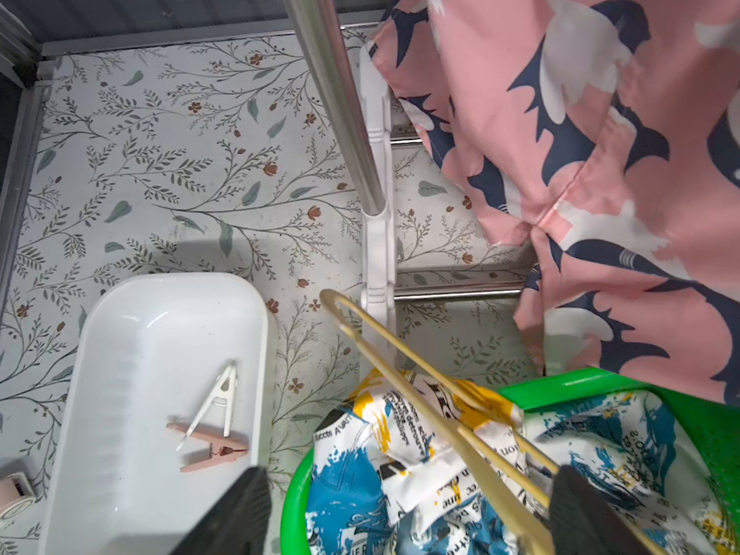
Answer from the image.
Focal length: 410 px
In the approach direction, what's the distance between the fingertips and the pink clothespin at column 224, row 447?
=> 19.7 cm.
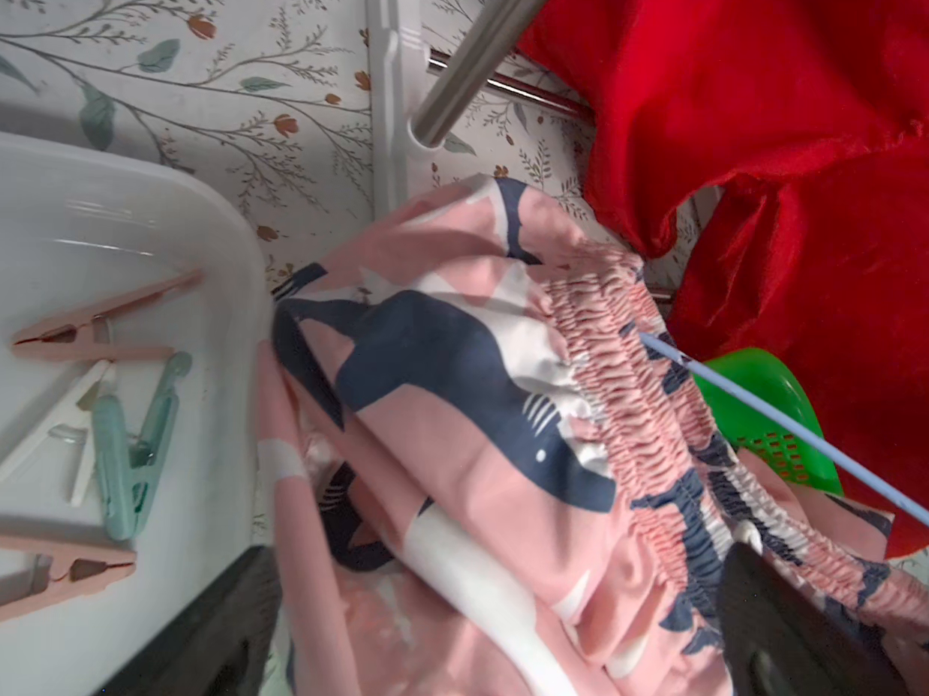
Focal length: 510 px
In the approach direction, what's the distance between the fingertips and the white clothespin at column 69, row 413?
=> 11.1 cm.
